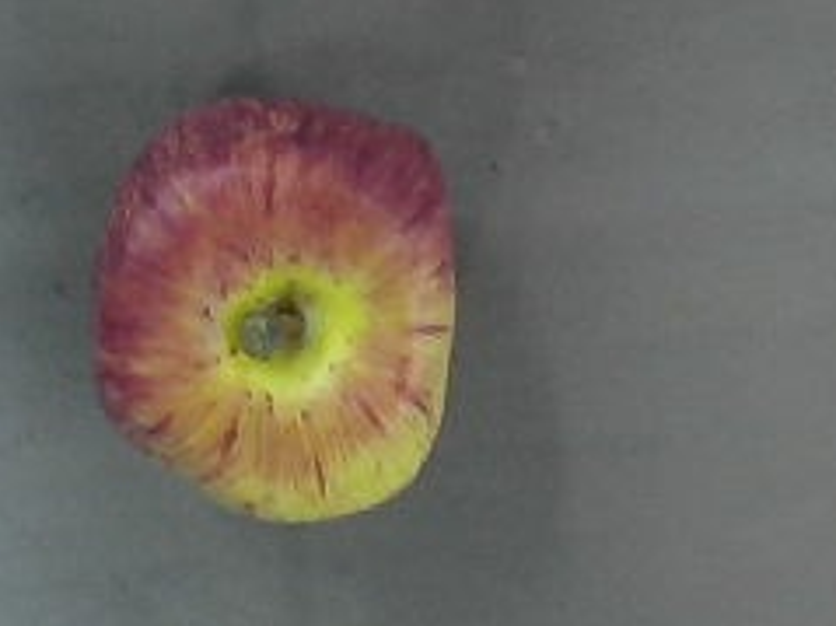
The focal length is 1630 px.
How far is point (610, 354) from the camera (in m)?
0.321
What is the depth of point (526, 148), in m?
0.313
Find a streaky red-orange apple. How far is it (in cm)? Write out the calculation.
Location: (278, 243)
Opposite edges: (265, 515), (285, 103)
Size in pixels = sqrt((285 - 265)**2 + (515 - 103)**2) = 412 px
Physical size ~ 6.6 cm
Depth = focal length * physical size / size in pixels = 1630 * 6.6 / 412 = 26.1 cm
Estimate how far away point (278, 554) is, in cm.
32.4
